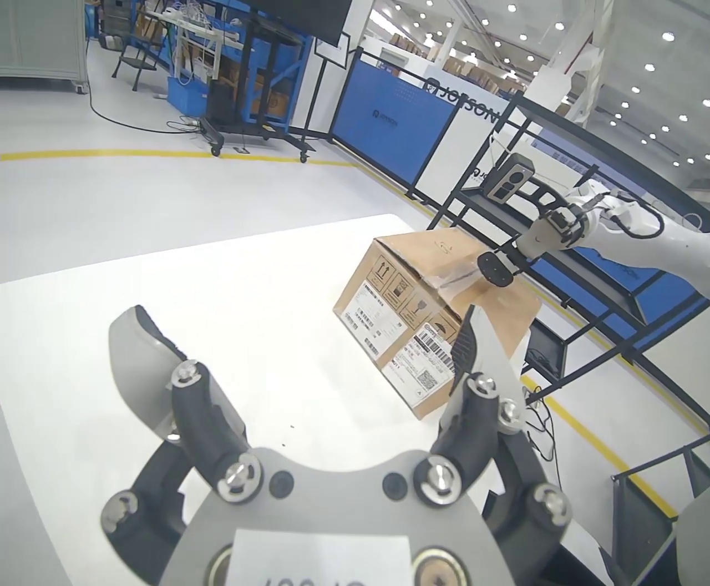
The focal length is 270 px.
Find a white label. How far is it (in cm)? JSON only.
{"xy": [373, 322], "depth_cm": 42.8}
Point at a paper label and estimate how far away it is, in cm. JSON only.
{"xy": [264, 558], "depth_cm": 4.3}
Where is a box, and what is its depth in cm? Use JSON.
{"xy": [405, 299], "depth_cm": 37.7}
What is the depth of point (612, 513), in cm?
114.1
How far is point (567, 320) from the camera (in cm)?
250.6
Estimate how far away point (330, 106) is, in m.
3.440
